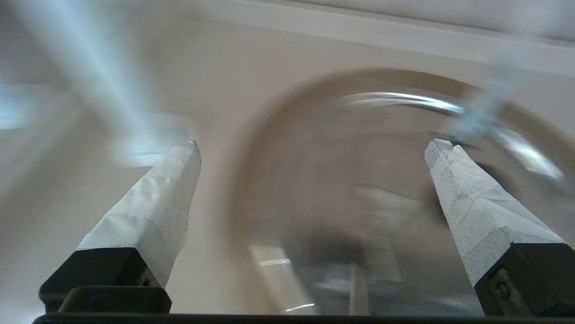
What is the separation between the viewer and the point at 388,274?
20.0 centimetres

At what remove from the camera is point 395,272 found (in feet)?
0.658

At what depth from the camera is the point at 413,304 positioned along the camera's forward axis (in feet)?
0.624

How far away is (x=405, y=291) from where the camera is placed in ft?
0.637

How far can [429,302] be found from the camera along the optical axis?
19.1 centimetres

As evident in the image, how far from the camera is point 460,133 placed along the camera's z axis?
0.273m

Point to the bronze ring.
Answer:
(269, 134)
